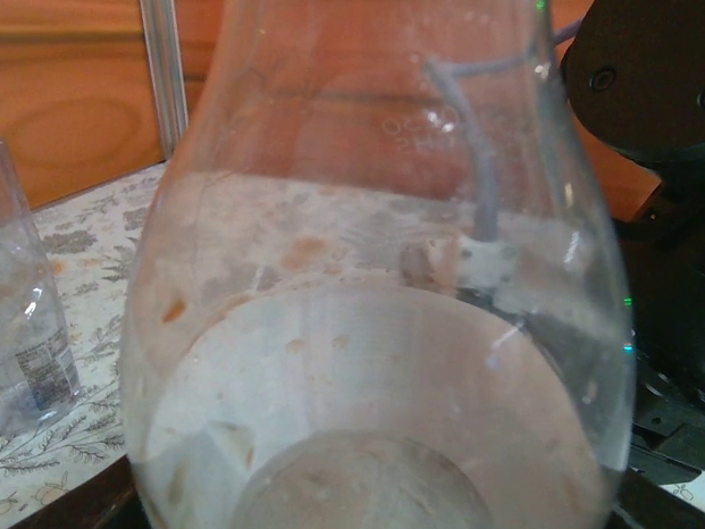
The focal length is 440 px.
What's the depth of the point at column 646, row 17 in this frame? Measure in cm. 10.7cm
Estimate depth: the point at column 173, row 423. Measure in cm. 6.6cm
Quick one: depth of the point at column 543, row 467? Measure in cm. 6.5cm
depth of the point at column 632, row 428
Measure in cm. 15.5cm
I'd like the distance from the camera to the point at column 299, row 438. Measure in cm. 6.6cm
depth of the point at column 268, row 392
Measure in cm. 6.7cm
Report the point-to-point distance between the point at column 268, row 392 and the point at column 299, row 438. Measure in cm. 0.8cm
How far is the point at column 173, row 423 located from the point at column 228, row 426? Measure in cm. 0.9cm
